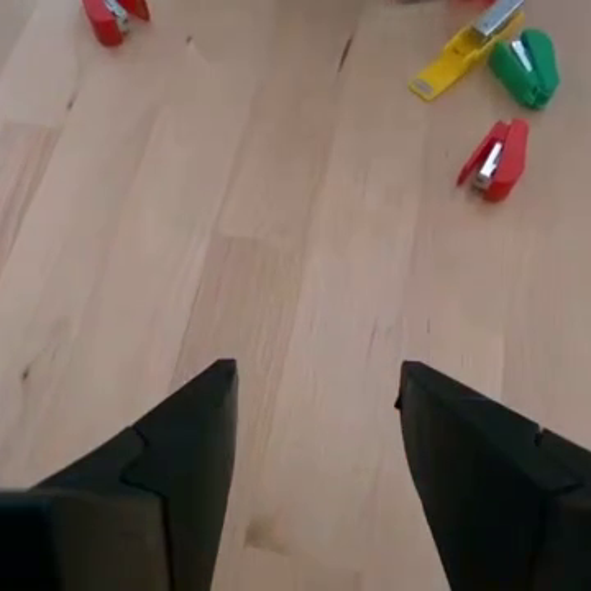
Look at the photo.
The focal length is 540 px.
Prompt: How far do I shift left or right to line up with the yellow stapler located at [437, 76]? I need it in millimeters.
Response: 76 millimeters right, approximately.

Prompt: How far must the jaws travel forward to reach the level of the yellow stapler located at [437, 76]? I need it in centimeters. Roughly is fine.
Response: Roughly 21 centimeters.

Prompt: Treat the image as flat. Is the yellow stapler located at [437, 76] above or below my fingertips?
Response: The yellow stapler located at [437, 76] appears above the fingertips in the image.

